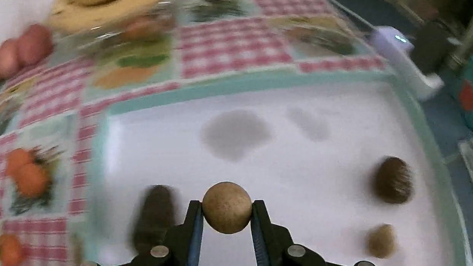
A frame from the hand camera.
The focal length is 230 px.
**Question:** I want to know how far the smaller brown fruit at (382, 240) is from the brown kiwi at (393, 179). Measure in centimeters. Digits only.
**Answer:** 4.5

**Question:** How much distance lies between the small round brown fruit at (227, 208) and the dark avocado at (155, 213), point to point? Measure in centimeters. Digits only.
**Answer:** 5.8

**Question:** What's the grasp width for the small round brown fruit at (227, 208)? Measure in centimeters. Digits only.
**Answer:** 2.4

